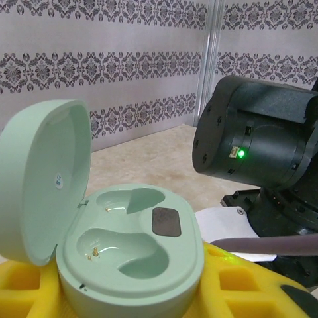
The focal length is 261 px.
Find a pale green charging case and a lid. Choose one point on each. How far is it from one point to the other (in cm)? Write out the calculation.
Pale green charging case: pixel (132, 252), depth ≈ 7.6 cm
Lid: pixel (36, 179), depth ≈ 7.3 cm
Gap in the image plane ≈ 3.4 cm
Depth gap = 7.6 - 7.3 = 0.3 cm
Distance = √(gap in the image plane² + depth gap²) = √(3.4² + 0.3²) = 3.4 cm
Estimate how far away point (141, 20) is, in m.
0.646
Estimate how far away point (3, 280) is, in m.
0.066
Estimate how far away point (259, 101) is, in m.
0.149
